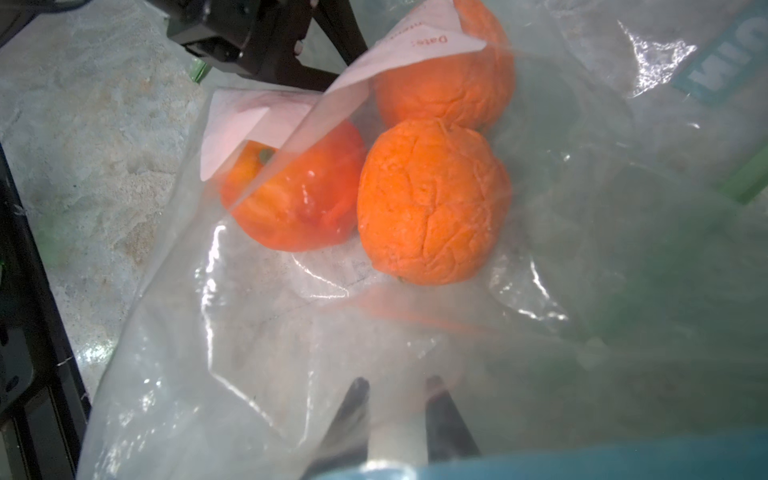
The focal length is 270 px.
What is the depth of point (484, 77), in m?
0.12
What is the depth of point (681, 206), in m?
0.14
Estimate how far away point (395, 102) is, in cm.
12.1
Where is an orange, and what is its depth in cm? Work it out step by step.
Pixel: (436, 191)
Edges: (403, 279), (457, 125)
Span in the image = √((457 - 403)² + (279 - 125)²) = 163 px
Physical span ≈ 6.4 cm
Distance = focal length · physical span / span in the image = 270 · 6.4 / 163 = 10.6 cm
